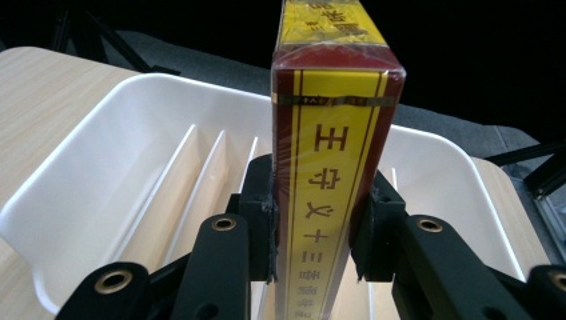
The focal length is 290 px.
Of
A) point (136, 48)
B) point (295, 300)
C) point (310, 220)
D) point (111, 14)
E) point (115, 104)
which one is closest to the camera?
point (310, 220)

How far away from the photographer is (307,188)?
0.242 feet

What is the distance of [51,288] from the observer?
13.8 centimetres

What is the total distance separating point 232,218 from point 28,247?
117 millimetres

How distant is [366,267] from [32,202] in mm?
144

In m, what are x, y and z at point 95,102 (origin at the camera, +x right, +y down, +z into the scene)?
(-0.193, -0.060, 0.296)

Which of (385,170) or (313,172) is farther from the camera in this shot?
(385,170)

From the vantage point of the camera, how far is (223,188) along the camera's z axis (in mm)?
242

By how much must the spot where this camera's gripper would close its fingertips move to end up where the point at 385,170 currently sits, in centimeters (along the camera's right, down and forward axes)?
(6.8, 0.0, 10.7)

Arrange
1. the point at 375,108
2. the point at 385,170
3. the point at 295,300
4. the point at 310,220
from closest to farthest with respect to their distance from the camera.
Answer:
the point at 375,108, the point at 310,220, the point at 295,300, the point at 385,170

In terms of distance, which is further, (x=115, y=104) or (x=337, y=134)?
(x=115, y=104)

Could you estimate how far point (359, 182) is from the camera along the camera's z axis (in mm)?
73

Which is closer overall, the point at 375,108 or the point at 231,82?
the point at 375,108

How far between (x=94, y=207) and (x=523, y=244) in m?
0.36

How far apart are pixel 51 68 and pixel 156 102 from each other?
0.21 meters

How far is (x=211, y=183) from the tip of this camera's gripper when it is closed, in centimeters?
11.1

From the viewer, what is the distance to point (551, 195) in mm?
1338

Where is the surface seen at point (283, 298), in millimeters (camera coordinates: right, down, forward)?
(0, 52, 109)

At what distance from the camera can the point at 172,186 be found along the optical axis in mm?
190

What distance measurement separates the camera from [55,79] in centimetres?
30.8

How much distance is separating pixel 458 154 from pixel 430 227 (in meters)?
0.15

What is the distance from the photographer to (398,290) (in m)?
0.07

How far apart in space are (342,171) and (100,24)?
1.62 meters

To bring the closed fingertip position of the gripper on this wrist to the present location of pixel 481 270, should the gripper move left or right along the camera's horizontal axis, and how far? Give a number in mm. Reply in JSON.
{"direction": "right", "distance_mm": 29}

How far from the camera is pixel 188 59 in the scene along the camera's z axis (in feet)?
5.10

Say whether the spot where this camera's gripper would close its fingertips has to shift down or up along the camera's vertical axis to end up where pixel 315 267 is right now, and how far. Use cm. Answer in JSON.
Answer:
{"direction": "down", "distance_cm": 2.7}

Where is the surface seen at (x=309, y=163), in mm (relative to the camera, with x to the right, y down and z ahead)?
(6, 1, 69)
